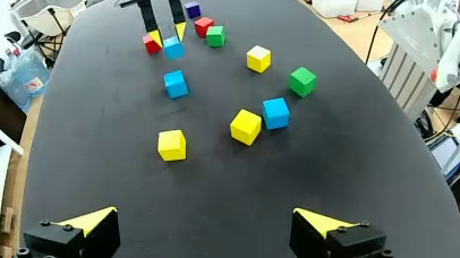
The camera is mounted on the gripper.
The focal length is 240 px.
In terms of distance to the camera, which is greater: the yellow cube seen at (246,122) or the small green cube seen at (216,34)? Reply in plain English.
Answer:
The small green cube is further away.
the yellow cube seen at (246,122) how wide
Reply in plain English.
Answer:
Around 3.7 cm across.
